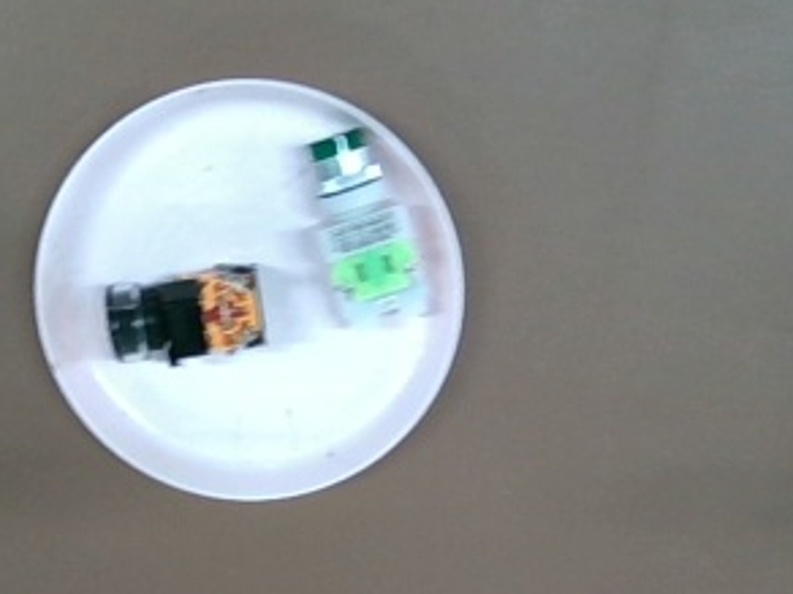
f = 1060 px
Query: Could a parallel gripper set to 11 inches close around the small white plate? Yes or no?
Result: yes
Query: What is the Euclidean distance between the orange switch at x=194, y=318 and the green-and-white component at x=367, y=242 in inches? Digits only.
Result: 3.1
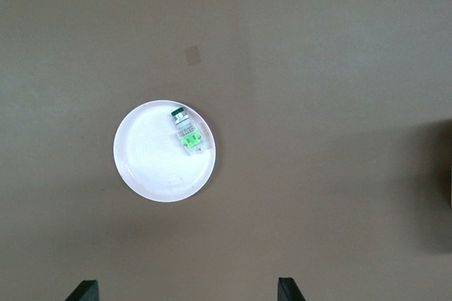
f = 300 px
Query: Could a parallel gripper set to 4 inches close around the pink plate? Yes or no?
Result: no
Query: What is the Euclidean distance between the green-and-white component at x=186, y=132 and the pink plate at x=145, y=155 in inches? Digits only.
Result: 3.7
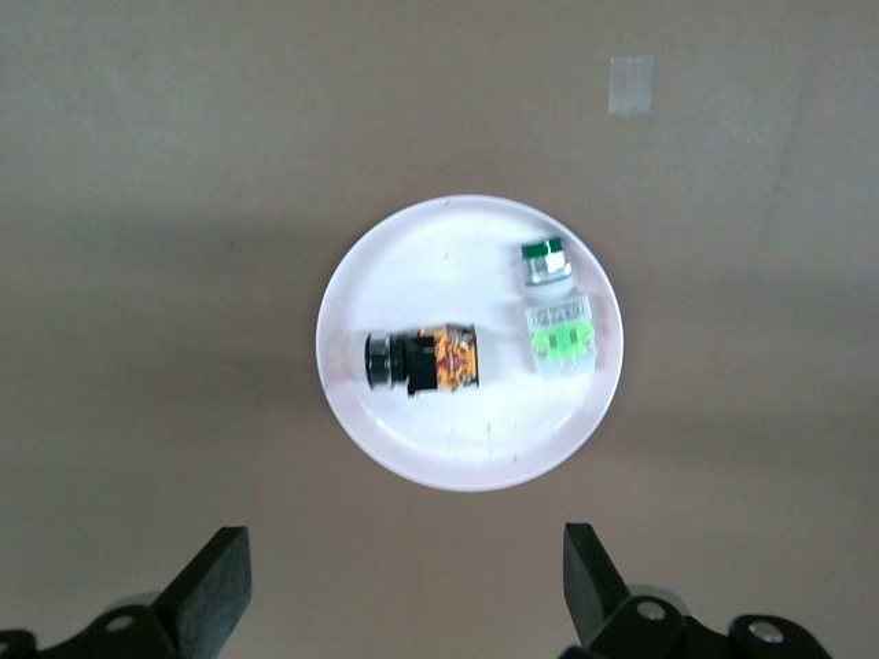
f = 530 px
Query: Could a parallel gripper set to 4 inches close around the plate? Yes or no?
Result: no
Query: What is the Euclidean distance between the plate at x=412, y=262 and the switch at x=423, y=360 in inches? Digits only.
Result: 2.4
